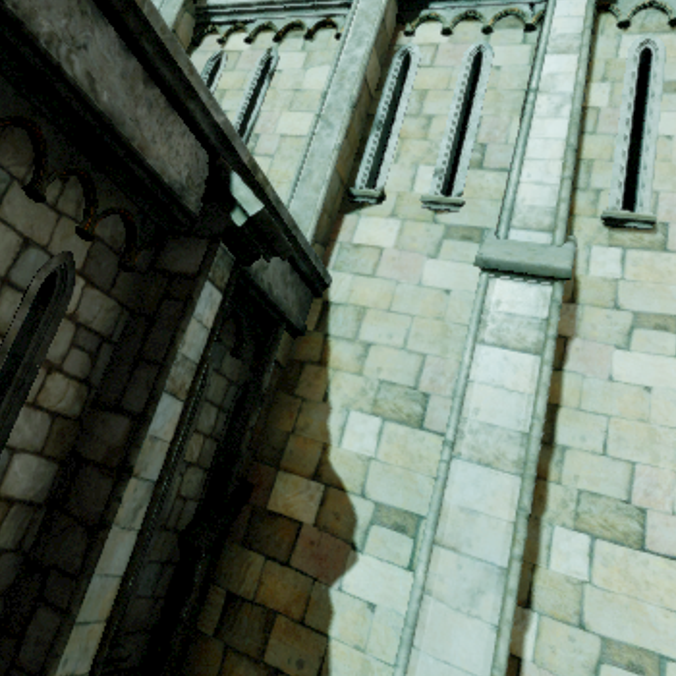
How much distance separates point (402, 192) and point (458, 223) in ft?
2.73

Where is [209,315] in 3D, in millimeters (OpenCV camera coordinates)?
(-1045, -191, 4921)

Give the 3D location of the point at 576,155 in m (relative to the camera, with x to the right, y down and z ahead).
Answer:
(2.63, -2.10, 7.24)

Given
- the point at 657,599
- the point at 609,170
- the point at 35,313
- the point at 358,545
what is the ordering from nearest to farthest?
the point at 35,313 < the point at 657,599 < the point at 358,545 < the point at 609,170

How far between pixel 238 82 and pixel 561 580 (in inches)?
303

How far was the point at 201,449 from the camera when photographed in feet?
20.3

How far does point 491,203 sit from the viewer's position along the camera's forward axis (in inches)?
297

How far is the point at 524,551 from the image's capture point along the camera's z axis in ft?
20.2

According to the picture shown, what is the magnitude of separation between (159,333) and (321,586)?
3.19 meters

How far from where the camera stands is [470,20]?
8528 mm

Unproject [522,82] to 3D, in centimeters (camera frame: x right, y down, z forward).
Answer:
(233, -331, 799)

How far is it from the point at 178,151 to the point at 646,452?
4871 mm

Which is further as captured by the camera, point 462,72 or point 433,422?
point 462,72

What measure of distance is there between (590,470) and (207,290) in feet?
12.6

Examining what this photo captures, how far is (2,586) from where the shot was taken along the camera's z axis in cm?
405

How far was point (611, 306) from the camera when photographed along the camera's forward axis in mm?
6819

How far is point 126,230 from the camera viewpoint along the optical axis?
14.4 ft

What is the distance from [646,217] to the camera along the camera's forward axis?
273 inches

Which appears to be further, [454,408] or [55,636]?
[454,408]

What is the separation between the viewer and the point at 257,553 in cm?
663

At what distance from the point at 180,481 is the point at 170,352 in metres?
1.93

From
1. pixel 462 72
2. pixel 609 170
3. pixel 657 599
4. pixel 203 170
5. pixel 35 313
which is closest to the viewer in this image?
pixel 35 313

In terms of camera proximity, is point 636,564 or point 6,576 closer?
point 6,576
